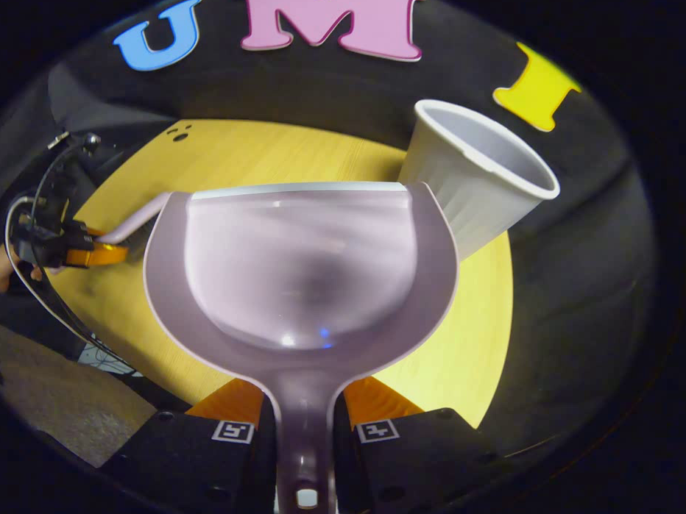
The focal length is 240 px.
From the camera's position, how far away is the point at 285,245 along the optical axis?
171 mm

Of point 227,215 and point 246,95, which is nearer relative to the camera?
point 227,215

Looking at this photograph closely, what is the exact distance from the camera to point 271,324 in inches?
6.06

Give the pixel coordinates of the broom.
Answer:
(136, 218)

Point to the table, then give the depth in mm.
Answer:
(464, 358), 313 mm

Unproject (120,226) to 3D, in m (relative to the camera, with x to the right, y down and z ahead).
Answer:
(-0.236, -0.041, 0.167)

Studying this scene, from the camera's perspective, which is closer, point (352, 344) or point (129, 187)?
point (352, 344)

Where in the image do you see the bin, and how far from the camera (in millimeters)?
(478,181), 206 millimeters

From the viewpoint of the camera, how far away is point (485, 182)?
200mm

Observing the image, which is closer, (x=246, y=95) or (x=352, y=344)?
(x=352, y=344)

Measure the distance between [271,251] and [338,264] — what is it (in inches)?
1.99

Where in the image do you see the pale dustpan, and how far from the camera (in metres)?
(302, 270), 0.169 metres

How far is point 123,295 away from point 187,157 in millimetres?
434

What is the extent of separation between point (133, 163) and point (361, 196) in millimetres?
748

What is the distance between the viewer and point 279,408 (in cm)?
8.2

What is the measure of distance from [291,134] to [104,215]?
1.824 ft

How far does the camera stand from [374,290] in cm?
17.0

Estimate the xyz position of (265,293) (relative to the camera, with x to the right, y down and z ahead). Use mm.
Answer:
(-55, 30, 161)

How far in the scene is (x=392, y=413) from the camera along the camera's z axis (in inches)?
3.15

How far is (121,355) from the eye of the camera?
8.86 inches

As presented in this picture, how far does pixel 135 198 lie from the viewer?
392 millimetres
